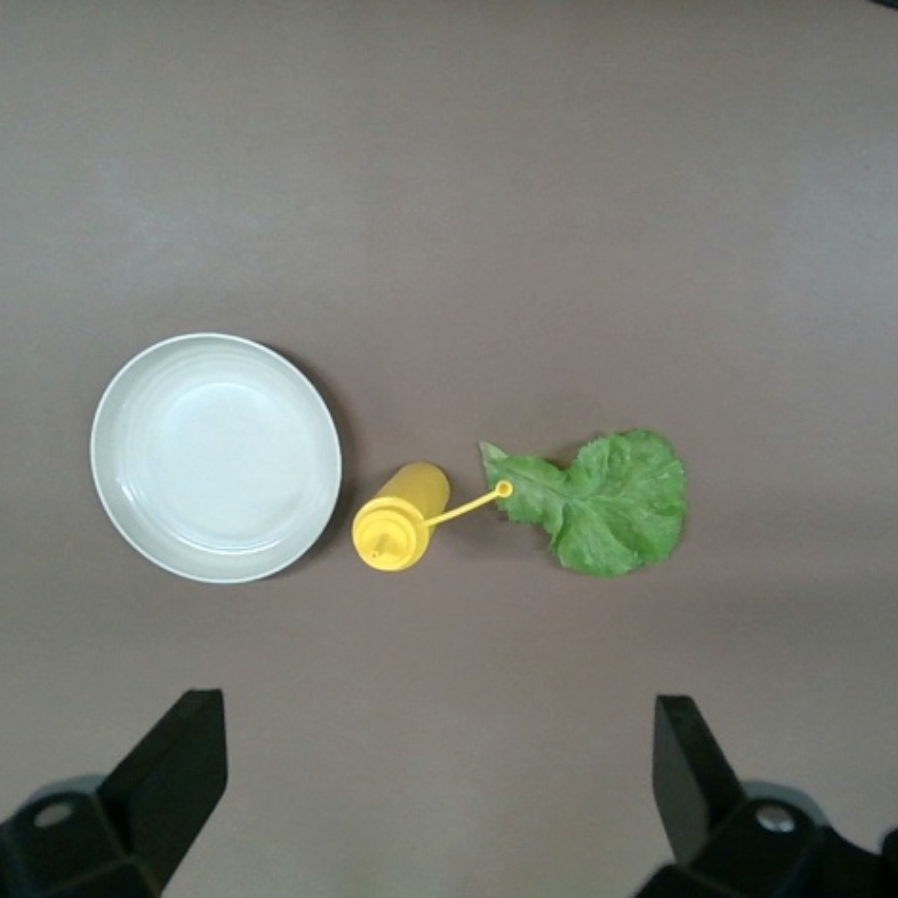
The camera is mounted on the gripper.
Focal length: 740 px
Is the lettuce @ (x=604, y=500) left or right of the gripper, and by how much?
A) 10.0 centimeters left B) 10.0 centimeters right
B
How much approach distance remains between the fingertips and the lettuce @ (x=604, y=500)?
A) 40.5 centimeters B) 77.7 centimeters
A
